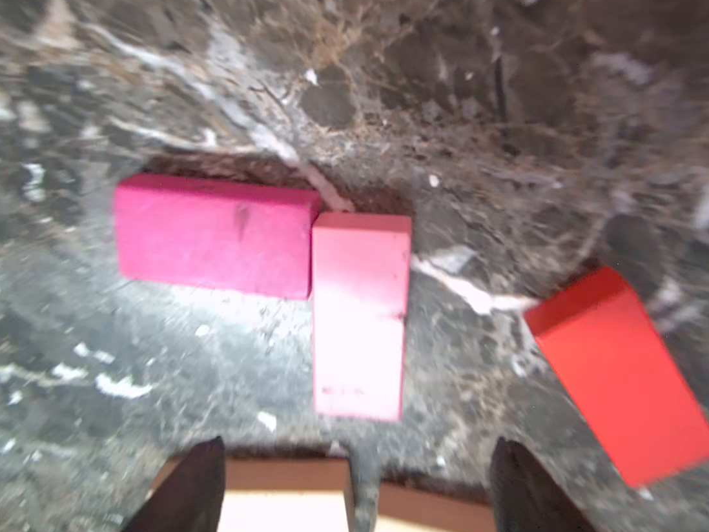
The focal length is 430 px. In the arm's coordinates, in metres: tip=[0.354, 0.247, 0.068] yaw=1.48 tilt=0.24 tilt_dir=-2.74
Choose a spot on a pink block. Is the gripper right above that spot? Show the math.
Pink block: at (361, 315)
Spot straight below the gripper: (371, 354)
Offset right in the picture ≈ -0.003 m
Offset up in the picture ≈ 0.012 m
Picture right, in the arm's axes = (cos(yaw), sin(yaw)) = (cos(1.48), sin(1.48)) = (0.091, 0.996)
Picture up, in the arm's axes = (-sin(yaw), cos(yaw)) = (-0.996, 0.091)
Move = offset right * picture right + offset up * picture up = -0.003 * (0.091, 0.996) + 0.012 * (-0.996, 0.091) = (-0.012, -0.002) m
Goal = tip + move = (0.354, 0.247) + (-0.012, -0.002) = (0.342, 0.245) m
Distance to move = sqrt((-0.012)^2 + (-0.002)^2) = 0.012 m
Lined up (within 0.02 m)? 0.012 < 0.02, so yes
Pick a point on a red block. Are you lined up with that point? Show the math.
Red block: at (622, 374)
Spot straight below the gripper: (371, 354)
Offset right in the picture ≈ 0.074 m
Offset up in the picture ≈ -0.001 m
Picture right, in the arm's axes = (cos(yaw), sin(yaw)) = (cos(1.48), sin(1.48)) = (0.091, 0.996)
Picture up, in the arm's axes = (-sin(yaw), cos(yaw)) = (-0.996, 0.091)
Move = offset right * picture right + offset up * picture up = 0.074 * (0.091, 0.996) + (-0.001) * (-0.996, 0.091) = (0.008, 0.074) m
Goal = tip + move = (0.354, 0.247) + (0.008, 0.074) = (0.362, 0.321) m
Distance to move = sqrt(0.008^2 + 0.074^2) = 0.074 m
Lined up (within 0.02 m)? 0.074 >= 0.02, so no
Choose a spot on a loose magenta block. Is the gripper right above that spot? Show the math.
Loose magenta block: at (212, 234)
Spot straight below the gripper: (371, 354)
Offset right in the picture ≈ -0.047 m
Offset up in the picture ≈ 0.035 m
Picture right, in the arm's axes = (cos(yaw), sin(yaw)) = (cos(1.48), sin(1.48)) = (0.091, 0.996)
Picture up, in the arm's axes = (-sin(yaw), cos(yaw)) = (-0.996, 0.091)
Move = offset right * picture right + offset up * picture up = -0.047 * (0.091, 0.996) + 0.035 * (-0.996, 0.091) = (-0.039, -0.044) m
Goal = tip + move = (0.354, 0.247) + (-0.039, -0.044) = (0.315, 0.203) m
Distance to move = sqrt((-0.039)^2 + (-0.044)^2) = 0.059 m
Lined up (within 0.02 m)? 0.059 >= 0.02, so no
